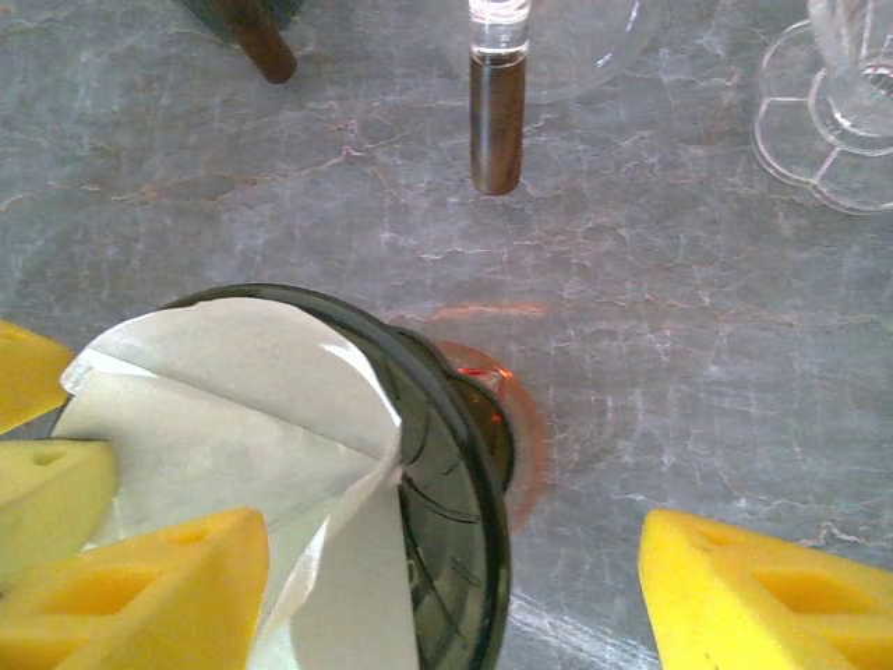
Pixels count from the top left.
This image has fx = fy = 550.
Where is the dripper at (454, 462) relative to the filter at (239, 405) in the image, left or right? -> right
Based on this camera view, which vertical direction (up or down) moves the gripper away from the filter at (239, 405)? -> down
